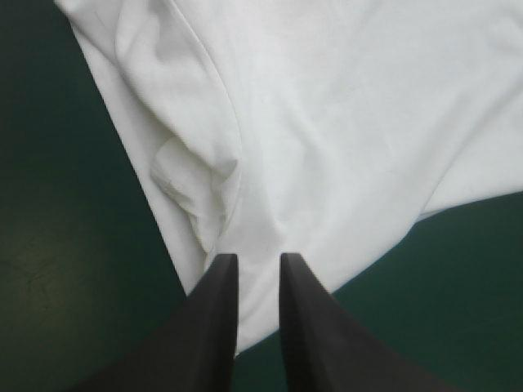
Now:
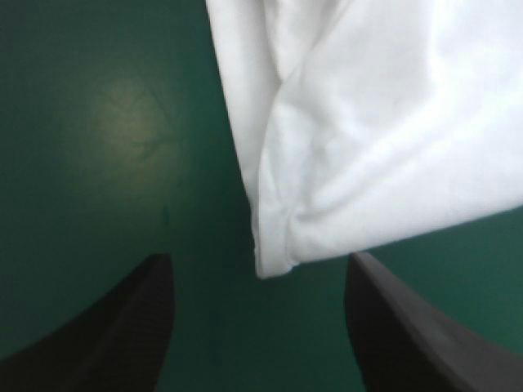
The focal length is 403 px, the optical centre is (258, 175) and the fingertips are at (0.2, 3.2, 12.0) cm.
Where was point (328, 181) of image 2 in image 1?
[244, 298]
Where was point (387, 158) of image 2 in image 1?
[272, 277]
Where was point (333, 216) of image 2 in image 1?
[252, 317]
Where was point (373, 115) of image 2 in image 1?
[257, 259]
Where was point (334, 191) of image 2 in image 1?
[249, 303]
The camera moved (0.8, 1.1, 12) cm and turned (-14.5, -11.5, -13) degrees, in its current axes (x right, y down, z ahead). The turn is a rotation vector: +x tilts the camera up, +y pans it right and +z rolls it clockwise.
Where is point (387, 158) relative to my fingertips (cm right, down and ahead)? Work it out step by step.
Same point in image 1: (272, 277)
Lens distortion: small
With the camera's turn undone = (272, 277) rotated by (14.5, 11.5, 13) degrees = (341, 184)
Shift in x = 341 - 387 = -46 px
Pixels from centre = 341 - 258 = 83 px
Depth = (focal length * move right - pixels from centre * move ahead) / shift = (403 * 0.8 - 83 * 12) / (-46) = (322.4 - 996) / (-46) = -673.6 / (-46) = 14.6 cm
Right of the camera = (x - centre x) * depth / focal length = (387 - 258) * 14.6 / 403 = 4.7 cm
Down from the camera = (y - centre y) * depth / focal length = (158 - 175) * 14.6 / 403 = -0.6 cm
From the fingertips = (right, down, depth) - fingertips = (4.7, -0.6, 14.6) - (0.2, 3.2, 12.0) = (4.5, -3.8, 2.6) cm
Between the fingers? no
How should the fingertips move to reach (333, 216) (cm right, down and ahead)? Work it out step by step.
Same point in image 1: (252, 317)
Lens distortion: small
With the camera's turn undone = (252, 317) rotated by (14.5, 11.5, 13) degrees = (312, 215)
Shift in x = 312 - 333 = -21 px
Pixels from centre = 312 - 258 = 54 px
Depth = (focal length * move right - pixels from centre * move ahead) / shift = (403 * 0.8 - 54 * 12) / (-21) = (322.4 - 648) / (-21) = -325.6 / (-21) = 15.5 cm
Right of the camera = (x - centre x) * depth / focal length = (333 - 258) * 15.5 / 403 = 2.9 cm
Down from the camera = (y - centre y) * depth / focal length = (216 - 175) * 15.5 / 403 = 1.6 cm
From the fingertips = (right, down, depth) - fingertips = (2.9, 1.6, 15.5) - (0.2, 3.2, 12.0) = (2.7, -1.6, 3.5) cm
Between the fingers? no
